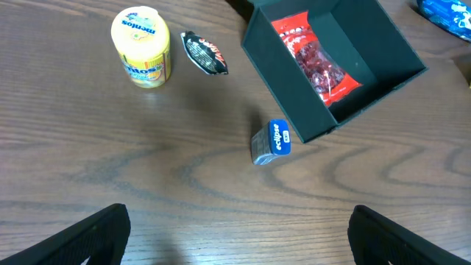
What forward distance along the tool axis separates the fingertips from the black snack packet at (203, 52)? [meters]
~0.277 m.
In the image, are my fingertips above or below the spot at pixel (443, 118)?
Below.
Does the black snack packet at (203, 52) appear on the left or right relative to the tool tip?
Left.
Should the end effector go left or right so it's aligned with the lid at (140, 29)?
Left.
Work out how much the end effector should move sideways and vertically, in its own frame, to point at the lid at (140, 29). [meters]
0.096 m left, 0.060 m up.
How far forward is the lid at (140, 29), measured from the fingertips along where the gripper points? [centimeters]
~18.6 cm.
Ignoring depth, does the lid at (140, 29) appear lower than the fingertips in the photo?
No.
